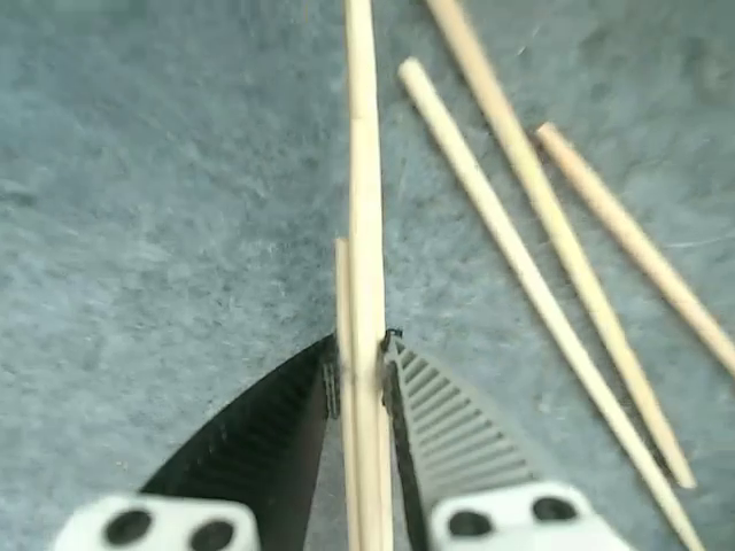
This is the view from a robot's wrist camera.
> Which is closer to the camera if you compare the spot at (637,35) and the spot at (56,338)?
the spot at (637,35)
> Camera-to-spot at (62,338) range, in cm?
15.8 centimeters
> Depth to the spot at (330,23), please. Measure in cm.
12.8 centimeters
